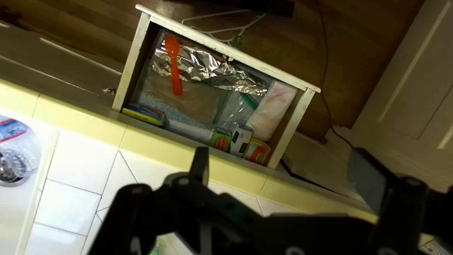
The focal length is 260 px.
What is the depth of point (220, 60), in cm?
65.7
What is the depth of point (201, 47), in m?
0.65
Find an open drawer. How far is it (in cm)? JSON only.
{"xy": [275, 73], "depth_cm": 60.5}
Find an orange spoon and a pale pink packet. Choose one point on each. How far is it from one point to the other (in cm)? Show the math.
Orange spoon: pixel (175, 75), depth ≈ 64.6 cm
Pale pink packet: pixel (274, 108), depth ≈ 69.0 cm
Offset in the image plane ≈ 26.5 cm
Depth offset = 69.0 - 64.6 = 4.4 cm
Straight-line distance = sqrt(offset in the image plane^2 + depth offset^2) = sqrt(26.5^2 + 4.4^2) = 26.9 cm
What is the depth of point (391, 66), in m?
1.41
